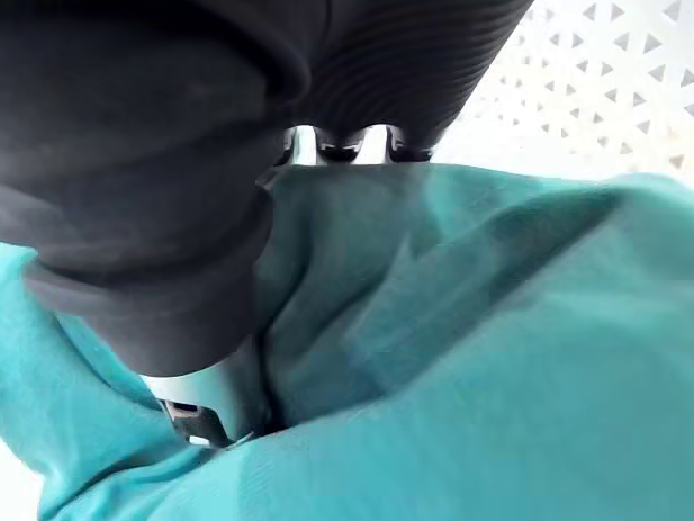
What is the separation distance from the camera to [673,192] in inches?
3.12

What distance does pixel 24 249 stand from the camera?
3.75 inches

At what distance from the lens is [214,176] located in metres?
0.050

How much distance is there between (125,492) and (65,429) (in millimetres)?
23

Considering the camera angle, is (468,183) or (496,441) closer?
(496,441)

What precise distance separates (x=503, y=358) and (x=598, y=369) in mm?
16

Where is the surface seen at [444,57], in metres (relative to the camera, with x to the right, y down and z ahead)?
(0.018, -0.037, 0.064)

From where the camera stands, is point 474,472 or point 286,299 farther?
point 286,299

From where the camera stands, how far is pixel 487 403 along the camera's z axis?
6.6 cm

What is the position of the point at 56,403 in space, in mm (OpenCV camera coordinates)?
(-78, 38, 86)

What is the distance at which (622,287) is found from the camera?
7.4cm

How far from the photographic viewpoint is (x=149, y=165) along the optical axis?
4.4cm

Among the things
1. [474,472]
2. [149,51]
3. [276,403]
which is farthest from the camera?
[276,403]

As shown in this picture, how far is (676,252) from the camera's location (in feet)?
0.244

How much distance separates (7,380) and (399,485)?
0.346ft

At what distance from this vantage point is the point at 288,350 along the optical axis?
8.3 cm

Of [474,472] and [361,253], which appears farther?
[361,253]

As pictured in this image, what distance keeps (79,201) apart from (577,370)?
87 millimetres

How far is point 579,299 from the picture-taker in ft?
0.245

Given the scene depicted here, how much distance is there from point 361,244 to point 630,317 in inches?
2.26

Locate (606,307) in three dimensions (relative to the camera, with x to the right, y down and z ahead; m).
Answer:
(0.053, 0.010, 0.071)

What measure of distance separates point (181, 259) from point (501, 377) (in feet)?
0.214

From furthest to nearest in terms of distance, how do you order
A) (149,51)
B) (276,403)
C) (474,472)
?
(276,403) > (474,472) > (149,51)
